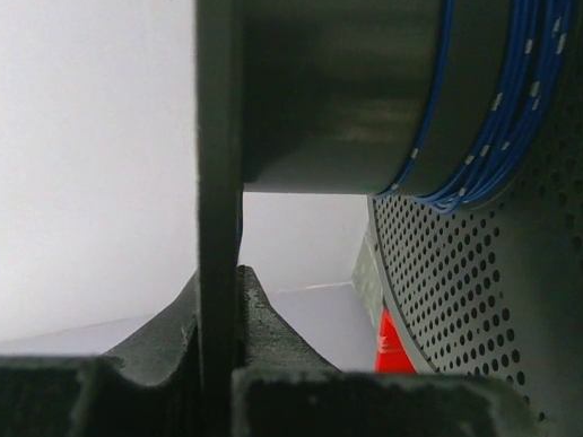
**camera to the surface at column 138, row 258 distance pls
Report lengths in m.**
About 0.729 m from the camera.

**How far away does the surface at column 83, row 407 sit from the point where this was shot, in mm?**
Roughly 32 mm from the viewpoint.

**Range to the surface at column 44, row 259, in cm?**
68.2 cm from the camera.

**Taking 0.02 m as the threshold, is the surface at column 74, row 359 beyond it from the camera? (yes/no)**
yes

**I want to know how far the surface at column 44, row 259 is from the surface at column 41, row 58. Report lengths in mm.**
approx 319 mm

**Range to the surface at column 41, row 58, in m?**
Roughly 0.481 m.

